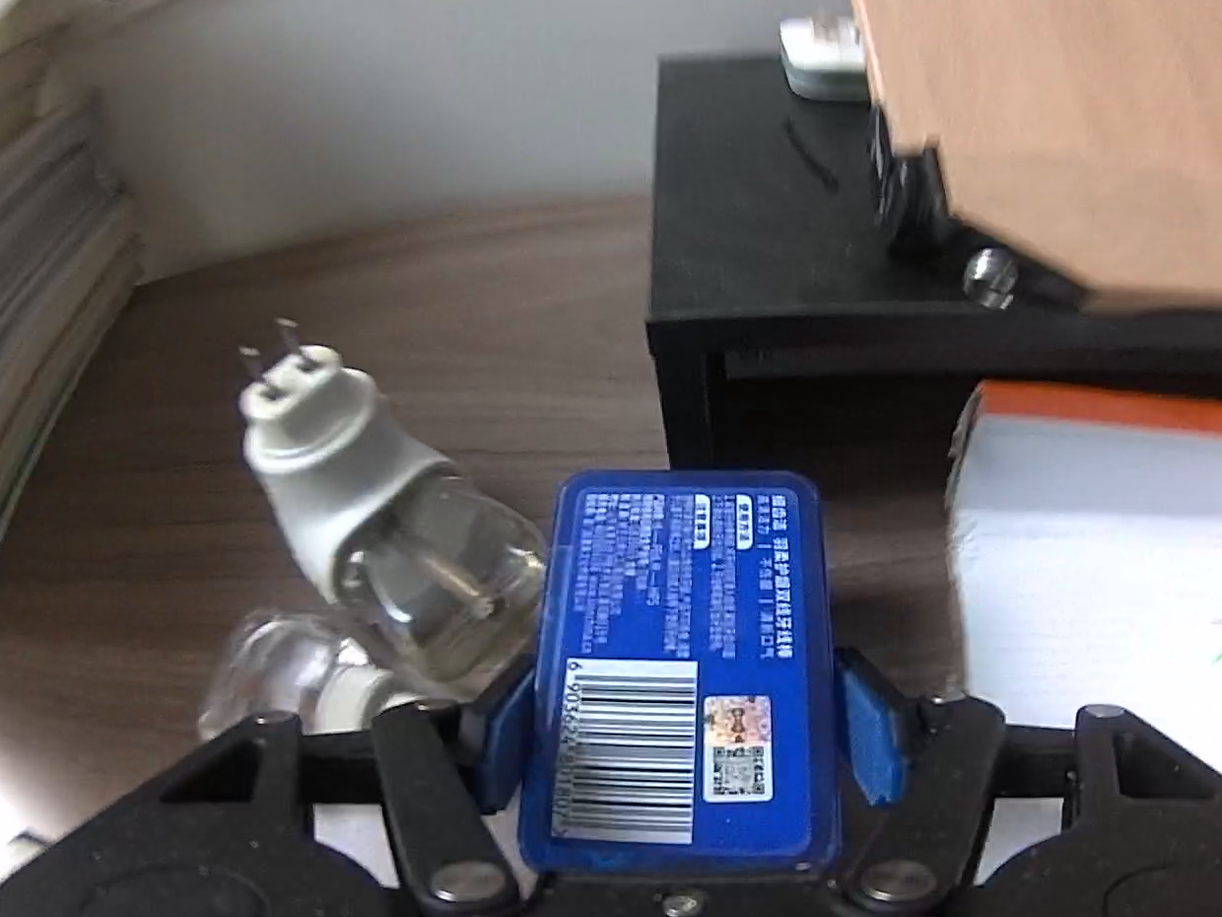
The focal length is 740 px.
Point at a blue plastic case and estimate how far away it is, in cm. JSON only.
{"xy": [686, 738], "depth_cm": 11.6}
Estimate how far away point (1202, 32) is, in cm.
15.4
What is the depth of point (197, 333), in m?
0.32
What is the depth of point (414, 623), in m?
0.18
